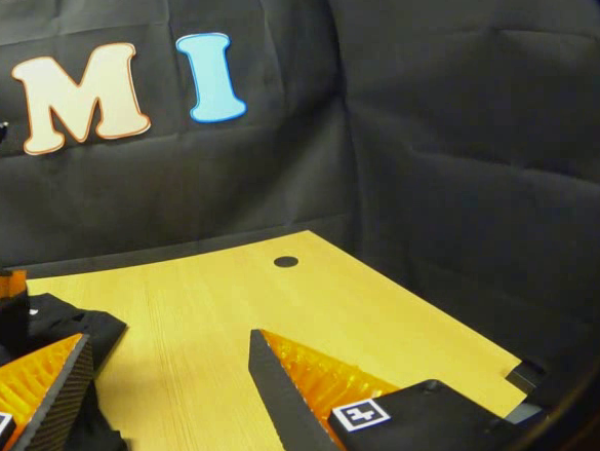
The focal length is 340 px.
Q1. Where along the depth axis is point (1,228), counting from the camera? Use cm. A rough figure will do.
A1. 65 centimeters

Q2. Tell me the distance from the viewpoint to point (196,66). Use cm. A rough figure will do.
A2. 80 centimeters

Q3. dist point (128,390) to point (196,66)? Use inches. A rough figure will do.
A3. 34 inches

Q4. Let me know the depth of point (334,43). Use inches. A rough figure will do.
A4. 38 inches

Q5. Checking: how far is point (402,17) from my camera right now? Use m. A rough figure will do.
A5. 0.76 meters

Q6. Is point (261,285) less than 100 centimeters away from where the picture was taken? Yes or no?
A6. Yes

